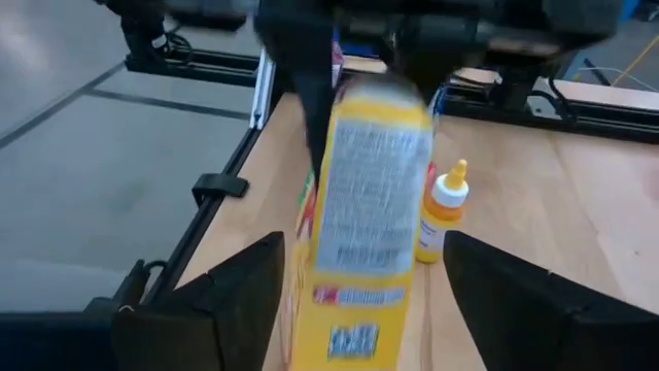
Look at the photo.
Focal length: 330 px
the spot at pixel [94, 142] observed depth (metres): 1.73
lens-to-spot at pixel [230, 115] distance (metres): 1.95
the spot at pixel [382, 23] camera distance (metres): 0.14
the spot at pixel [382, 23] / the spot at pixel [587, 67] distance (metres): 3.32
